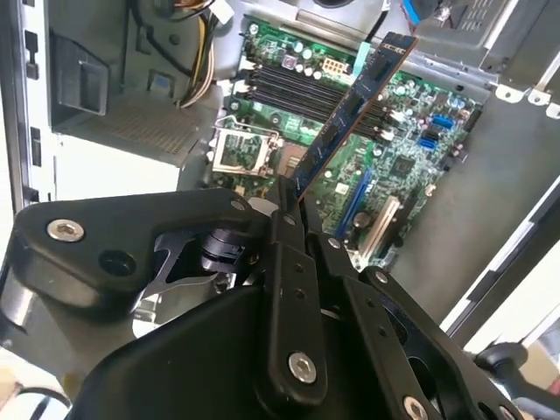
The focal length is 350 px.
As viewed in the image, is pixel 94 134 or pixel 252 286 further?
pixel 94 134

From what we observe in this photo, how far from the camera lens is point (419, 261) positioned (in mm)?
389

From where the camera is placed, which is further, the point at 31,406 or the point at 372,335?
the point at 31,406

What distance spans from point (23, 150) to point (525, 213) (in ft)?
1.168

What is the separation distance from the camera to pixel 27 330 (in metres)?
0.069

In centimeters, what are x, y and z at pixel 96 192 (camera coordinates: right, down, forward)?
(-12.7, -1.2, 23.9)

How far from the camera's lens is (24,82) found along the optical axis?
0.634ft

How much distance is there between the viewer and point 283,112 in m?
0.351

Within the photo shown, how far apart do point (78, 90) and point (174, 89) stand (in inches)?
6.01

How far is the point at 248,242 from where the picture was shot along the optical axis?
113 millimetres

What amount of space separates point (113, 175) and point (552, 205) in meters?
0.293

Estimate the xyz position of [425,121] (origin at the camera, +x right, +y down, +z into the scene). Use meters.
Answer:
(0.149, -0.090, 0.350)

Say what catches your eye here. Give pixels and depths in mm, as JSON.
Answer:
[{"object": "ram", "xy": [354, 105], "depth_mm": 138}]

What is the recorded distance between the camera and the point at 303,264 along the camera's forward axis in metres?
0.094

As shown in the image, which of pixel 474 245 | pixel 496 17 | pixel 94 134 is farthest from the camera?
pixel 474 245

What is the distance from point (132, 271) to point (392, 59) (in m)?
0.115

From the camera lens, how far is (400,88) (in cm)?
32.9

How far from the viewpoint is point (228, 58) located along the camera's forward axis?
33.5 centimetres
